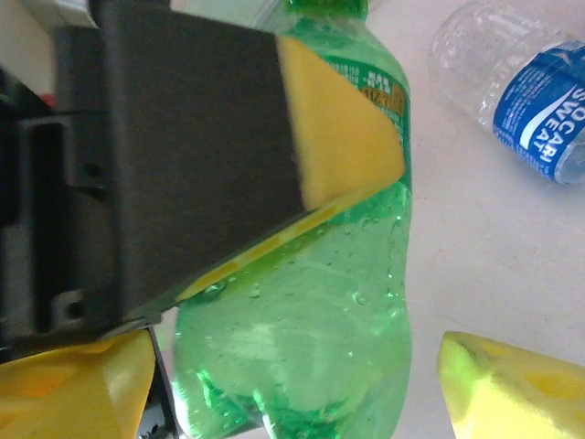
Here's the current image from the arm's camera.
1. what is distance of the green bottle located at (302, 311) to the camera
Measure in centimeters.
approximately 8.3 cm
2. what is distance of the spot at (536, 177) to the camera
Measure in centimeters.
approximately 22.3 cm
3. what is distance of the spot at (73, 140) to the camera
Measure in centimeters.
approximately 6.8 cm
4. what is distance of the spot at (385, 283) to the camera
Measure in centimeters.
approximately 9.1 cm
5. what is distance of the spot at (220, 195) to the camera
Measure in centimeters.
approximately 6.2 cm
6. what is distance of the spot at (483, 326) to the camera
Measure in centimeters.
approximately 21.3 cm
